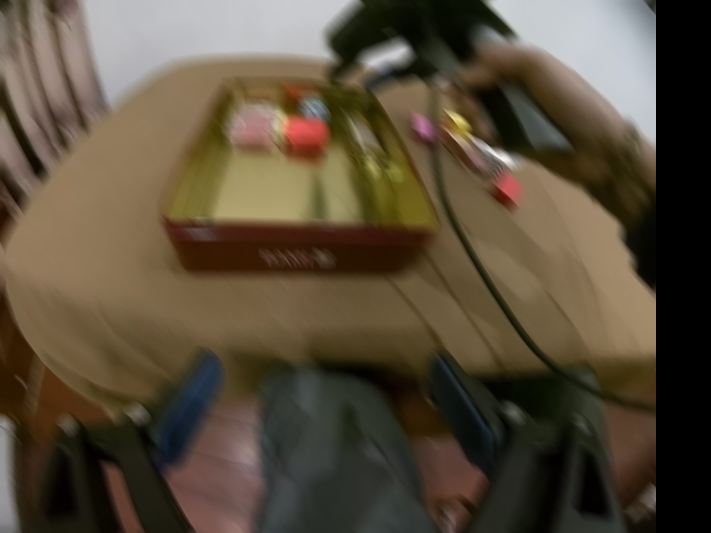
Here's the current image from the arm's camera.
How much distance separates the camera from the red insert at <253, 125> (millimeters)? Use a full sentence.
The red insert at <253, 125> lies at roughly 248 millimetres from the camera.

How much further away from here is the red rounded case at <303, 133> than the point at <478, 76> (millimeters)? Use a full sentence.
Along the depth axis, the red rounded case at <303, 133> lies beyond the point at <478, 76> by 121 millimetres.

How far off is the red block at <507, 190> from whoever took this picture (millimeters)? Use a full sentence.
Looking through the camera, the red block at <507, 190> is about 265 millimetres away.

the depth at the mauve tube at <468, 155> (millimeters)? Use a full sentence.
The range from the camera to the mauve tube at <468, 155> is 289 millimetres.

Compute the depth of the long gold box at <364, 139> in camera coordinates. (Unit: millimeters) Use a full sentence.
The range from the camera to the long gold box at <364, 139> is 257 millimetres.

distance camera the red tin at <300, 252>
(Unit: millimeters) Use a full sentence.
In this image, the depth of the red tin at <300, 252> is roughly 164 millimetres.

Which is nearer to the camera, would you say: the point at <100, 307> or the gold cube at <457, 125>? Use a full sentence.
Looking at the point at <100, 307> and the gold cube at <457, 125>, the camera sits closer to the point at <100, 307>.

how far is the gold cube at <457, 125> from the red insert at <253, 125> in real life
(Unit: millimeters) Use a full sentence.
Going straight from the red insert at <253, 125> to the gold cube at <457, 125> covers 260 millimetres.

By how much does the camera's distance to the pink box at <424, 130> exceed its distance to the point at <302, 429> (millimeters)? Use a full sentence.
The distance from the camera to the pink box at <424, 130> exceeds that to the point at <302, 429> by 131 millimetres.

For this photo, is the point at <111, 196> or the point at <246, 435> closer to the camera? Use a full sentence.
For the point at <111, 196> versus the point at <246, 435>, closer to the camera is the point at <111, 196>.

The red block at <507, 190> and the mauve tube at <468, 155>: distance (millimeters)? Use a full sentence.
Measured point to point, the red block at <507, 190> and the mauve tube at <468, 155> are 63 millimetres apart.

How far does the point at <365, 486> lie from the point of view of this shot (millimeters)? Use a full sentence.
From where the picture was taken, the point at <365, 486> is about 149 millimetres away.

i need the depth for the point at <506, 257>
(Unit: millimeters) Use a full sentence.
From where the picture was taken, the point at <506, 257> is about 227 millimetres away.

